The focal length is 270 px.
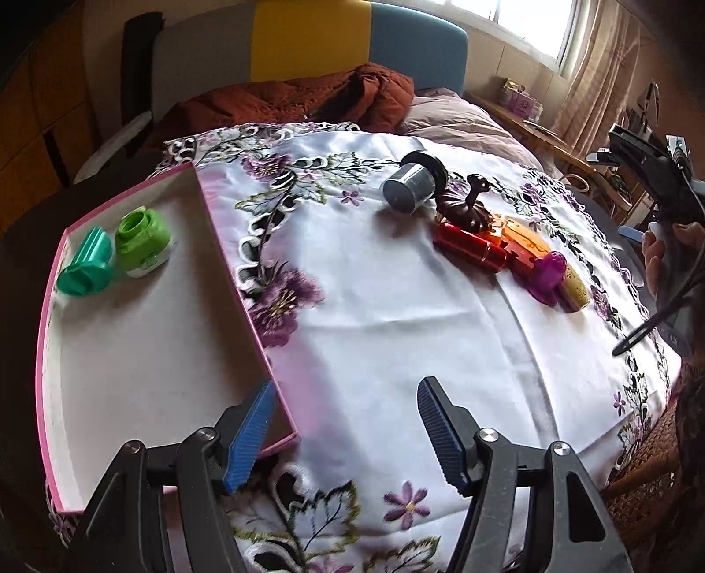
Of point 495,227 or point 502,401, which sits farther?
point 495,227

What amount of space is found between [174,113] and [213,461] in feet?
2.914

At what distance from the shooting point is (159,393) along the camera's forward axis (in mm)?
139

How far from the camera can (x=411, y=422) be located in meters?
0.150

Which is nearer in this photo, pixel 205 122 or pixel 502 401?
pixel 502 401

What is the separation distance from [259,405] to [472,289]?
0.197 metres

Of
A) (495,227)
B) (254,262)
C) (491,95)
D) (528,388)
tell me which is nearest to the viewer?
(528,388)

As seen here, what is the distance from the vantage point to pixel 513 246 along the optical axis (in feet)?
0.810

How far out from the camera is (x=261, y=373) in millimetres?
155

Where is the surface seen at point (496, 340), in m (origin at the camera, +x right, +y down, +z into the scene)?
(0.120, 0.026, 0.191)

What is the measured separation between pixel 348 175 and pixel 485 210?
6.25 inches

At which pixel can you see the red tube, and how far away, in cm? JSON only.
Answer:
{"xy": [469, 247], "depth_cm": 22.9}

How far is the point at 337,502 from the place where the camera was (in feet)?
0.394

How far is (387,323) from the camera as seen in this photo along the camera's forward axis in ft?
0.613

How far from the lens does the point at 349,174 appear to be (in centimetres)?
29.1

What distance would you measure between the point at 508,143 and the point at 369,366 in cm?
69.6

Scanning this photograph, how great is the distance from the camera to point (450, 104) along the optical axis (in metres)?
0.551

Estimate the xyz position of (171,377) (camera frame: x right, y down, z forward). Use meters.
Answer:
(-0.114, 0.045, 0.146)
